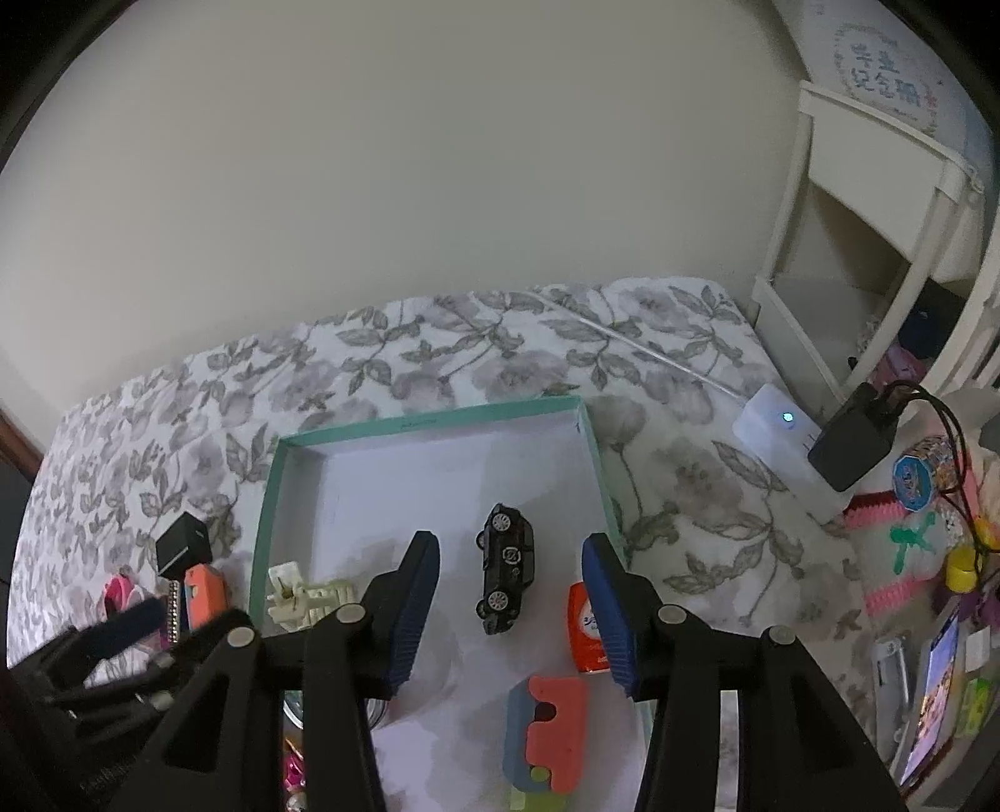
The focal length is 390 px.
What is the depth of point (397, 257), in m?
0.360
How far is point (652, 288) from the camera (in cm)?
37.2
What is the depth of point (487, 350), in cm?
33.2
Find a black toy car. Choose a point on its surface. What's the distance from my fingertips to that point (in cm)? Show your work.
Where the fingertips would meet: pixel (510, 546), depth ≈ 12.9 cm
Black toy car: pixel (505, 542), depth ≈ 20.3 cm
Forward = object depth − fingertip depth = 20.3 − 12.9 = 7.4 cm
Right of the fingertips ≈ -0.2 cm
Down from the fingertips ≈ 1.9 cm
Distance = √(forward² + right² + down²) = √(7.4² + (-0.2)² + 1.9²) = 7.6 cm
